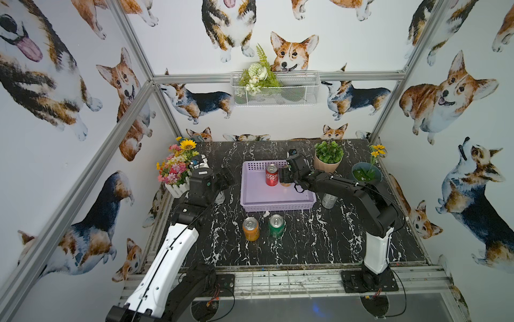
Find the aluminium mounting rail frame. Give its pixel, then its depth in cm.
(430, 281), 76.9 cm
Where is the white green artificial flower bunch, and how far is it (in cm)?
(252, 84), 81.1 cm
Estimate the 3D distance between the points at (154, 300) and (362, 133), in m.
1.26
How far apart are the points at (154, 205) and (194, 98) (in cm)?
56.7
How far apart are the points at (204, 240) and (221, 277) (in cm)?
17.0
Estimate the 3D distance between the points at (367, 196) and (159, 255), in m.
0.52
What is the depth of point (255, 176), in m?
1.08
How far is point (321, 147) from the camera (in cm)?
99.8
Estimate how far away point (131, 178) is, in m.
0.78
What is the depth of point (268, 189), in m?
1.03
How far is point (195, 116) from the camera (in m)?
1.12
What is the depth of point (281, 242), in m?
0.86
